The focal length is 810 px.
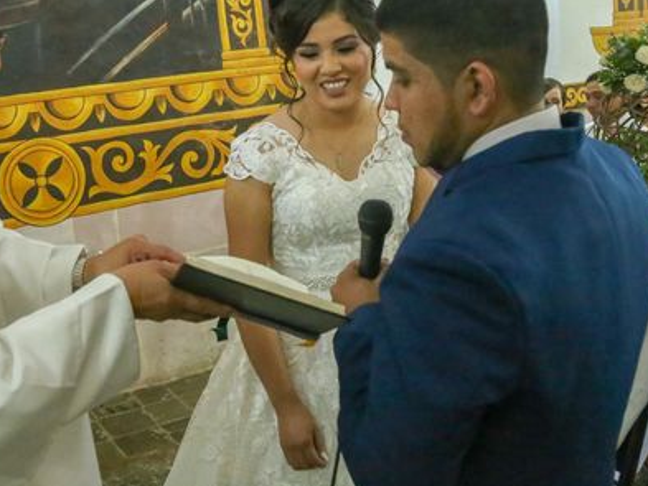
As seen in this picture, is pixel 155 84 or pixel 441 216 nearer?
pixel 441 216

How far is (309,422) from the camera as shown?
2.02 m

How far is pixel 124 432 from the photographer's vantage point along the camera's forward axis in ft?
13.1

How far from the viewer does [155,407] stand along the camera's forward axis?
427 cm

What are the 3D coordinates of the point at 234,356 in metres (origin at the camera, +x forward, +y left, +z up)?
(2.30, 0.25, -0.32)

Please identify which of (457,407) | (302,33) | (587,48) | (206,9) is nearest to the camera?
(457,407)

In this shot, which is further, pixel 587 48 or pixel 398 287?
pixel 587 48

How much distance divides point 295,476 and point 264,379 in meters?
0.26

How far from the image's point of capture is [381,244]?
1.35 m

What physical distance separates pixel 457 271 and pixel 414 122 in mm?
278

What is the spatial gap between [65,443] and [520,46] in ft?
3.67

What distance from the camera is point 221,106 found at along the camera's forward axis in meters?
4.63

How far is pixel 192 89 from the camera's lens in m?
4.50

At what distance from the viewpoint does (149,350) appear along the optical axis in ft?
14.9

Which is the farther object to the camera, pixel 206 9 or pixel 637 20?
pixel 637 20

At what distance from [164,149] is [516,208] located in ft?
11.8

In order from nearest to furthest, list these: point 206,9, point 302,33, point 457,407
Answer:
point 457,407, point 302,33, point 206,9

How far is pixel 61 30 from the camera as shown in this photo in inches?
159

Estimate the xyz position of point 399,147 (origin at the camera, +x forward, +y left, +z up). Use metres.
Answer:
(2.16, -0.20, 0.26)

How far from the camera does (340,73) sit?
203cm

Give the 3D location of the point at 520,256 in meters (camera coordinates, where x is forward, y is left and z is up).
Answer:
(1.03, -0.25, -0.02)

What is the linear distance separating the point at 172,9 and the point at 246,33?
0.47 m

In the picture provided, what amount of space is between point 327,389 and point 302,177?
55 cm
